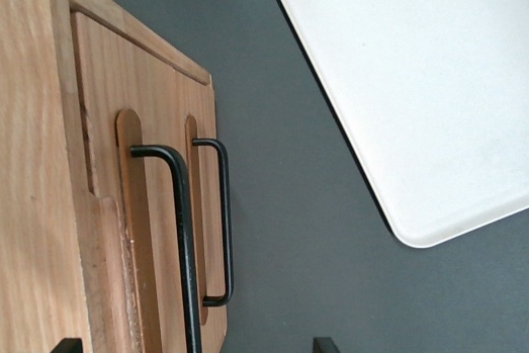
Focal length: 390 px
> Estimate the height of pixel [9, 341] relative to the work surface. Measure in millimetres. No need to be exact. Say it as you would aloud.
three hundred thirty-six millimetres
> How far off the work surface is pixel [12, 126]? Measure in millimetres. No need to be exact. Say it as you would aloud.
three hundred thirty-four millimetres
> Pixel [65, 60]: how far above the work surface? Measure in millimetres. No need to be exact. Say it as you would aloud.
three hundred twenty-eight millimetres
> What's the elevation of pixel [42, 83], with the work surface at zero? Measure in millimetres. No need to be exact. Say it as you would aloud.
three hundred thirty-four millimetres
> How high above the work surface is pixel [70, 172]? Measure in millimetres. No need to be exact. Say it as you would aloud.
three hundred thirty-four millimetres
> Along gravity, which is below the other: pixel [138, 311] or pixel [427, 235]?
pixel [427, 235]
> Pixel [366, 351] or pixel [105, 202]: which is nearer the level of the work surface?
pixel [366, 351]
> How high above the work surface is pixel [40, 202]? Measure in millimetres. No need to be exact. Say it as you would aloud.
three hundred thirty-five millimetres
